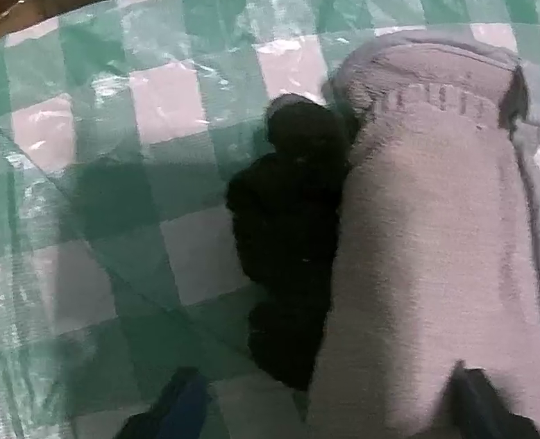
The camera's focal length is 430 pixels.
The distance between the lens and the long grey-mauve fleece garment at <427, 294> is 10.4 centimeters.
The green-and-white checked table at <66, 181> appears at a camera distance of 16.4 centimeters.
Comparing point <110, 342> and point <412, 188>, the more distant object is point <110, 342>.
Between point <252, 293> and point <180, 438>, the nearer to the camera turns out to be point <180, 438>.
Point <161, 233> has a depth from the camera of 16.8 centimeters.
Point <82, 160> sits 16.7 centimeters from the camera.
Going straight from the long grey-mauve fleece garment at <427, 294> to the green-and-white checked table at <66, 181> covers 14.5 centimeters.
